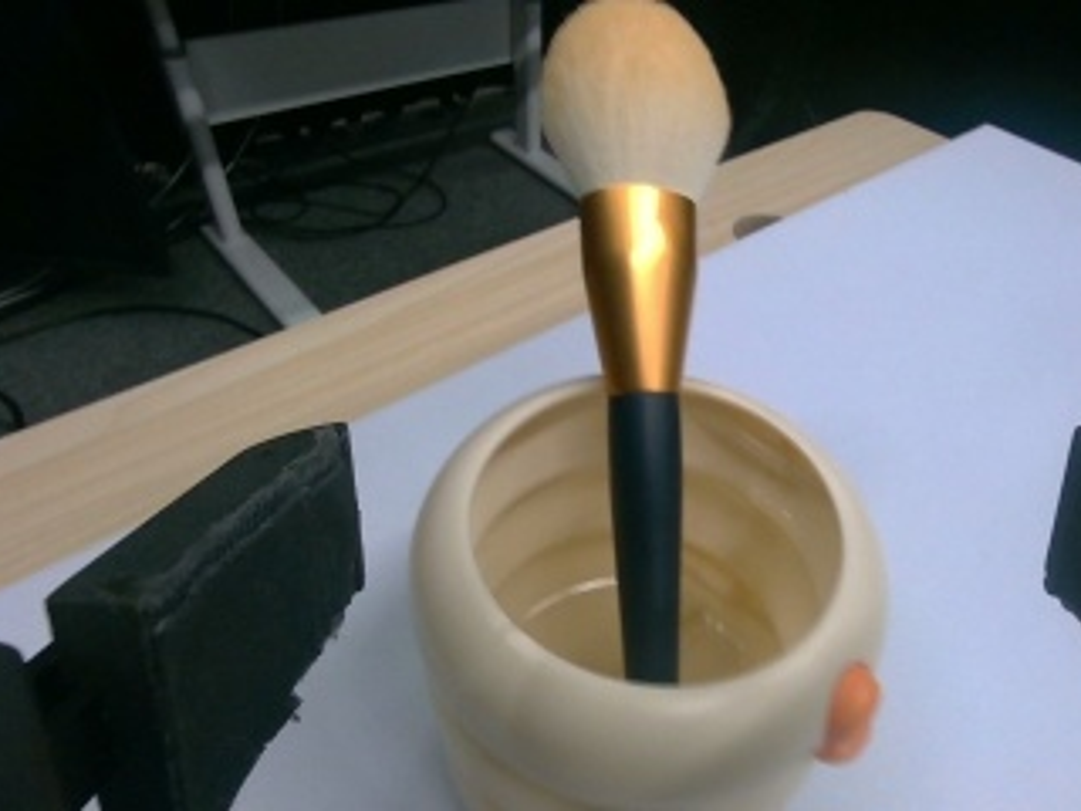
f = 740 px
> Determine whether the gold ferrule is narrower than 0.06 meters. (yes/no)
Yes
> Need the gold ferrule's length. [m]
Approx. 0.046 meters
> what is distance between the gold ferrule at (636,217) and the makeup brush at (636,103)
[m]
Approx. 0.028 meters
